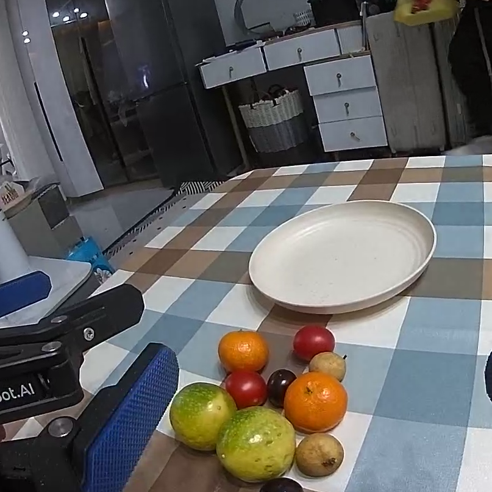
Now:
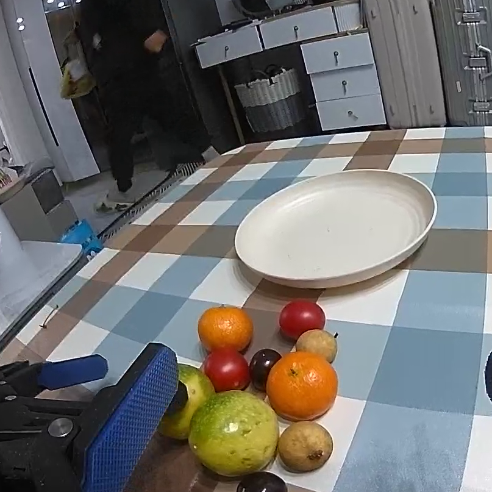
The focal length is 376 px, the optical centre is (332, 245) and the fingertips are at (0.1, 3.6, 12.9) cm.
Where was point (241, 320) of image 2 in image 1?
[259, 343]
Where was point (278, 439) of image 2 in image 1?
[295, 449]
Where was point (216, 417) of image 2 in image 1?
[242, 430]
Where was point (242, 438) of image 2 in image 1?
[265, 448]
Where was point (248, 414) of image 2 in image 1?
[270, 427]
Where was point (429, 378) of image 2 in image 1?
[429, 395]
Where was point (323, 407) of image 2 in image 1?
[335, 421]
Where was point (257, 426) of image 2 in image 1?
[279, 437]
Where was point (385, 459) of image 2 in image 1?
[389, 466]
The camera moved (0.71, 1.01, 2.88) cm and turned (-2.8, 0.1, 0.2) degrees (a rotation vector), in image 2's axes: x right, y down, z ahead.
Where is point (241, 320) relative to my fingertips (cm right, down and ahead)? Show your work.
Same point in image 1: (259, 343)
Lens distortion: small
With the camera's turn undone = (259, 343) rotated by (2.8, -0.1, -0.2) degrees = (259, 324)
Disparity in x = 259 - 241 = 18 px
Pixels from centre = 259 - 332 = -73 px
Depth = (focal length * move right - pixels from centre * move ahead) / disparity = (376 * 0.71 - (-73) * 2.88) / 18 = (266.96 - (-210.24)) / 18 = 477.2 / 18 = 26.5 cm
Right of the camera ≈ -6.6 cm
Down from the camera ≈ 5.5 cm
Offset = (right, down, depth) - fingertips = (-6.6, 5.5, 26.5) - (0.1, 3.6, 12.9) = (-6.7, 1.9, 13.6) cm
Is that point where the fingertips would close? no
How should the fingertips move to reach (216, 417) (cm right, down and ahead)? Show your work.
Same point in image 1: (242, 430)
Lens distortion: too large to triangulate
Depth by eye ≈ 17.1 cm
Right of the camera ≈ -5.9 cm
Down from the camera ≈ 8.8 cm
Offset = (right, down, depth) - fingertips = (-5.9, 8.8, 17.1) - (0.1, 3.6, 12.9) = (-6.0, 5.2, 4.2) cm
Is that point where the fingertips would close? no
